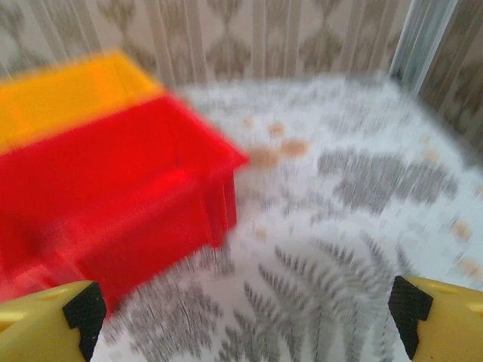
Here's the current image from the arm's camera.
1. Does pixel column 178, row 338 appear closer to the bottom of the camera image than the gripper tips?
Yes.
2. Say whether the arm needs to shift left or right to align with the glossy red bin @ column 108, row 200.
Horizontally, the glossy red bin @ column 108, row 200 is offset from the gripper to the left.
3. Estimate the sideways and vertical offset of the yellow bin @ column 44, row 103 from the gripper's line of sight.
To face the yellow bin @ column 44, row 103 head-on, the hand should translate 20.4 cm to the left and 1.7 cm up.
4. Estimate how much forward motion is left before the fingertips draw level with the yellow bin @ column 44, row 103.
The axial distance from the jaws to the yellow bin @ column 44, row 103 is 23.7 cm.
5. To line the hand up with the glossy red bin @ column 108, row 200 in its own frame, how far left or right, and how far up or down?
In the tool frame, pointing the fingers straight at the glossy red bin @ column 108, row 200 calls for a shift of 12.5 cm to the left and 5.9 cm down.
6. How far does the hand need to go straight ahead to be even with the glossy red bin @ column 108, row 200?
For the fingertips to be even with the glossy red bin @ column 108, row 200, the arm must advance 16.9 cm.
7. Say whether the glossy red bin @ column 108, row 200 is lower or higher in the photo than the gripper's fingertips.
The glossy red bin @ column 108, row 200 is higher in the photo.
